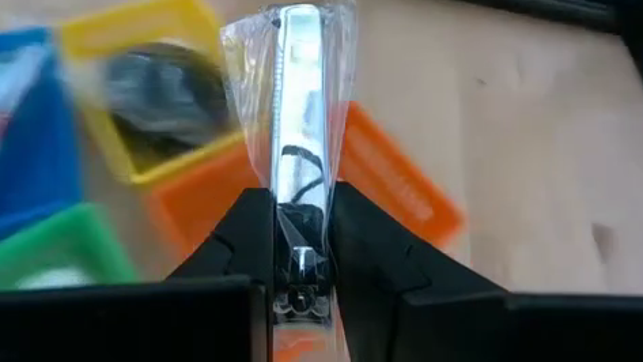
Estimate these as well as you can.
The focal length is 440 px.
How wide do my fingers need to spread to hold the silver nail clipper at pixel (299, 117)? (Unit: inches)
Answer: 0.5 inches
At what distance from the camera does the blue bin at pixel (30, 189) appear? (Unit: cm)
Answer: 29.5 centimetres
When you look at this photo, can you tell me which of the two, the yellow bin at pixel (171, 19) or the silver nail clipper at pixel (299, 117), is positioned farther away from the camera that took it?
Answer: the yellow bin
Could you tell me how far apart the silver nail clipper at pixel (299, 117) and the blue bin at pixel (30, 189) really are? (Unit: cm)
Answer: 25.9 centimetres
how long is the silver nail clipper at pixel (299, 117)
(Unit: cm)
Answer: 7.2 centimetres
